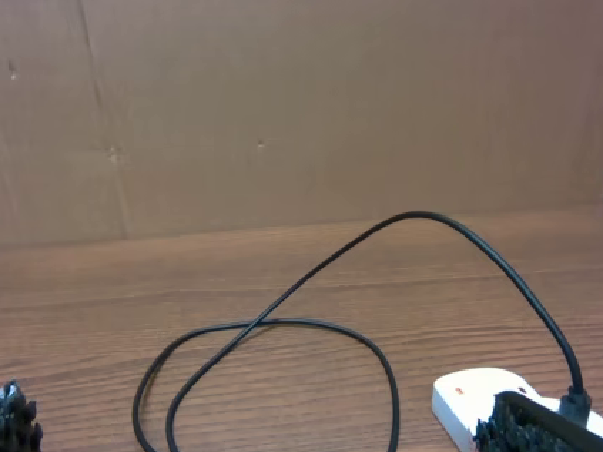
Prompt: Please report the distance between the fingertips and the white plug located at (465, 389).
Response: 0.255 meters

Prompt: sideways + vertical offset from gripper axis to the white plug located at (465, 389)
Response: right by 0.130 meters, down by 0.143 meters

